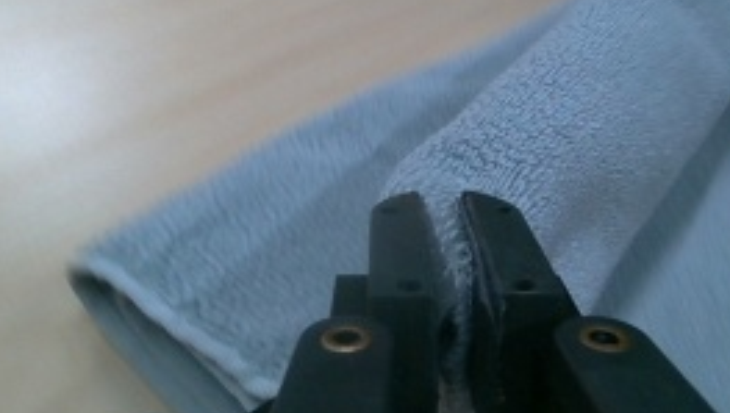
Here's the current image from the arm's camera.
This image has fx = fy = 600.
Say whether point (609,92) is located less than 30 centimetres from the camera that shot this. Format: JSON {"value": true}
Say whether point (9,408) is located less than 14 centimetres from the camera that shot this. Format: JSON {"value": false}
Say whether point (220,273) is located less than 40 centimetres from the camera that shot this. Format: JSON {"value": true}
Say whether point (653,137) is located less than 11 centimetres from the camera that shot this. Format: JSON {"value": false}
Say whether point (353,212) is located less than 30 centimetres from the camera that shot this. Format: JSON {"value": true}
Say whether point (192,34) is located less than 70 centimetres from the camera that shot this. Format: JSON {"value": true}
